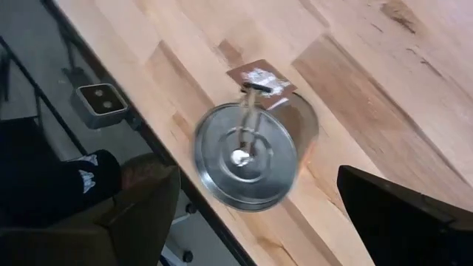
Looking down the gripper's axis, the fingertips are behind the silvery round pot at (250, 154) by 4.7 cm.
